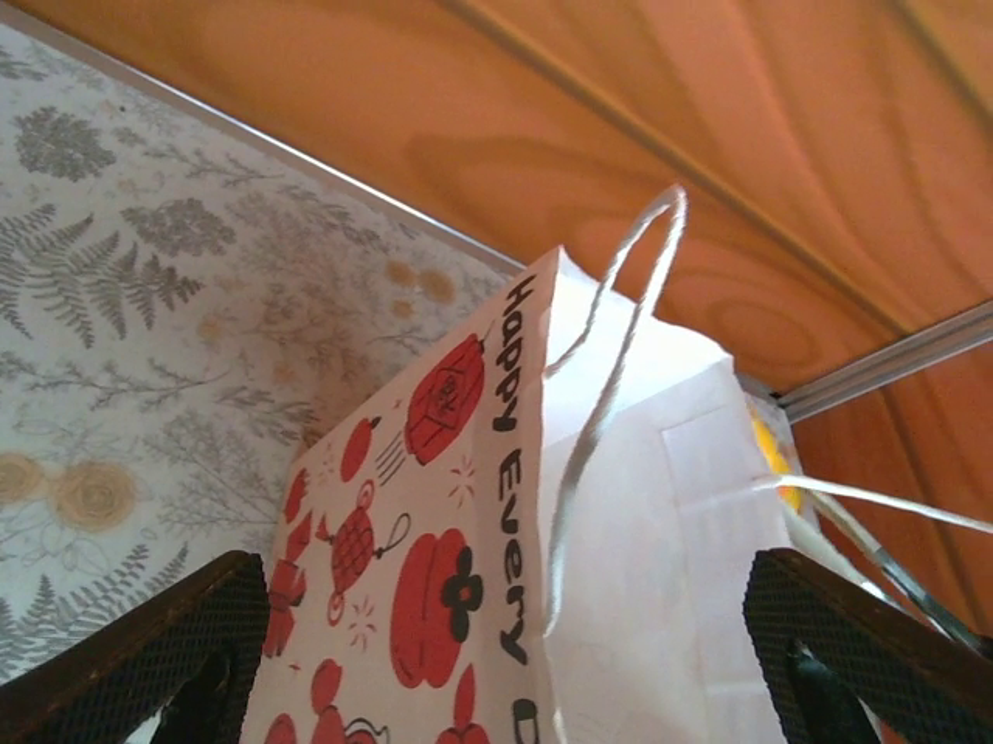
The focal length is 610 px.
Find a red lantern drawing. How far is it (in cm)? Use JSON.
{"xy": [439, 589], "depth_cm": 20.8}
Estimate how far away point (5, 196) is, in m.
0.374
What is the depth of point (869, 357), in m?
0.863
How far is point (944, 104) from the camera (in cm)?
54.2
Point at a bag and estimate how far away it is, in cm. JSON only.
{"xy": [501, 468], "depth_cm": 19.9}
